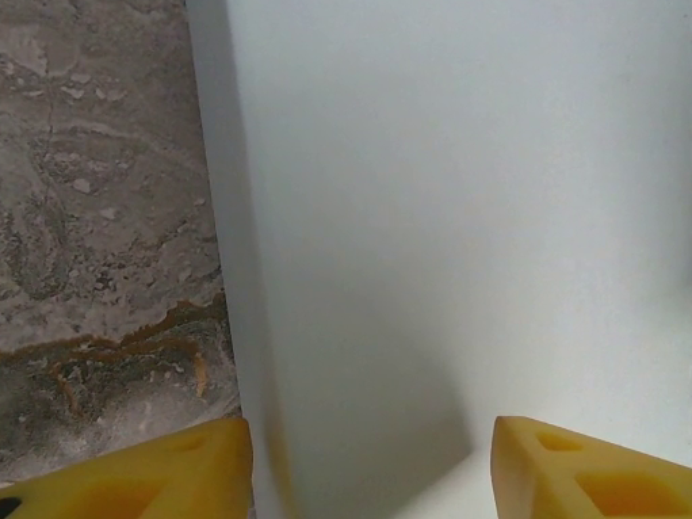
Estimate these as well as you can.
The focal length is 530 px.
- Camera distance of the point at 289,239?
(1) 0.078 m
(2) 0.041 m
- (1)
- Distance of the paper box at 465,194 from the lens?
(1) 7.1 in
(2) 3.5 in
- (2)
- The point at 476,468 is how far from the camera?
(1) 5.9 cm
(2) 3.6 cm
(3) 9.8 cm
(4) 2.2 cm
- (3)
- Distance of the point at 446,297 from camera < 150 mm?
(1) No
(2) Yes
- (2)
